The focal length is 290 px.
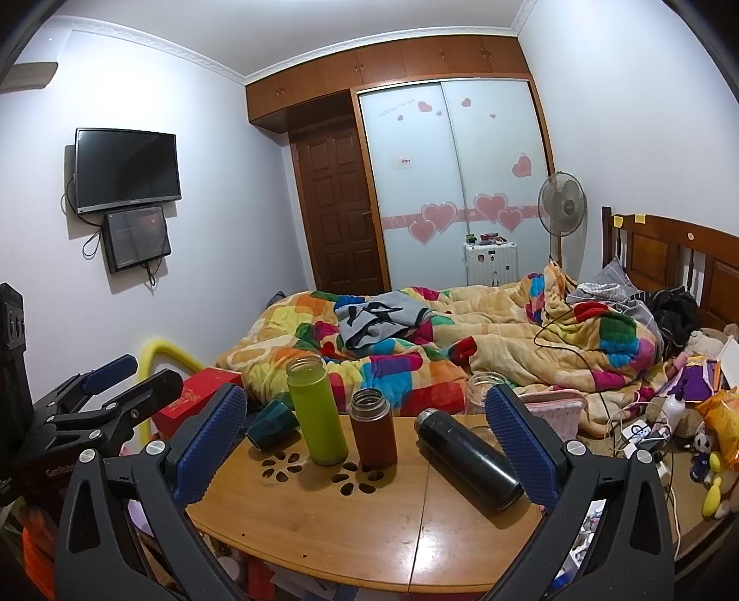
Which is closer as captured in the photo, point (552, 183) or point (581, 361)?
point (581, 361)

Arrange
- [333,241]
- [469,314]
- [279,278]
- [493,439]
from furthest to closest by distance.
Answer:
[333,241], [279,278], [469,314], [493,439]

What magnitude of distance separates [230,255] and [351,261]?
1421 millimetres

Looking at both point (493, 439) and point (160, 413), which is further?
point (160, 413)

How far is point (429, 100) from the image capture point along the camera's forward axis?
1.83 m

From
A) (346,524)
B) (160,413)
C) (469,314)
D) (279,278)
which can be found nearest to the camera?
(346,524)

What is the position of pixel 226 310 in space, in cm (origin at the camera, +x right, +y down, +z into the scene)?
(-96.9, 2.3, 187.8)

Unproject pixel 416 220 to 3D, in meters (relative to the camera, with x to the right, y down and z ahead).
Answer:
(0.443, -0.705, 2.234)

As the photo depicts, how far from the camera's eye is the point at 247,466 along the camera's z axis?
423mm

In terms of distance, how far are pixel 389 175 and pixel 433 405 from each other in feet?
6.52

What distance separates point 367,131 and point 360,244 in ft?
4.03

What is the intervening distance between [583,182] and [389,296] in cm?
161.4

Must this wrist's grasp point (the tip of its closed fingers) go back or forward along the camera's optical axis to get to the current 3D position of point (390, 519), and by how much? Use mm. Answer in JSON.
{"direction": "forward", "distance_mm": 171}

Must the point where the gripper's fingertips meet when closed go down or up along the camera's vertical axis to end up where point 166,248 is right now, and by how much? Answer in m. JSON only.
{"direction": "up", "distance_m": 0.358}

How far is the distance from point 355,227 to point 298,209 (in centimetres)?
67.8

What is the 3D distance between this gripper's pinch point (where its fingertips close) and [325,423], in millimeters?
304

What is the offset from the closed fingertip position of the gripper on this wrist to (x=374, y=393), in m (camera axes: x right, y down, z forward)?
(0.016, 0.086, 0.265)

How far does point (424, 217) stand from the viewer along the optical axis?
7.249ft

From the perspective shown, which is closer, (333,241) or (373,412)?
(373,412)

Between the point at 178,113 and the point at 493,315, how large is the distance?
222.5 centimetres

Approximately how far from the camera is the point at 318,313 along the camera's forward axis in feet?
4.25

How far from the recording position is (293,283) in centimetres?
294.2

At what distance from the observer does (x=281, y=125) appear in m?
2.43

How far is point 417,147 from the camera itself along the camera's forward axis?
2.02 metres

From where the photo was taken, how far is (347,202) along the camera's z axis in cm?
286.7

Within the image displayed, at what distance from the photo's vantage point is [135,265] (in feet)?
3.56

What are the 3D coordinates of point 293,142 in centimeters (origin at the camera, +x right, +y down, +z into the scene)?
(-76.6, -183.5, 274.9)
